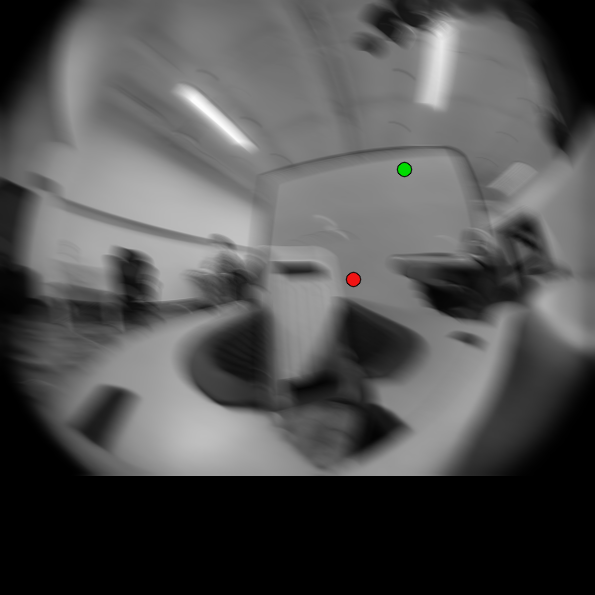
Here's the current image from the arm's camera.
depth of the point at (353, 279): 595 millimeters
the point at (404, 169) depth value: 585 millimeters
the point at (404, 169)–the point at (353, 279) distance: 619 millimeters
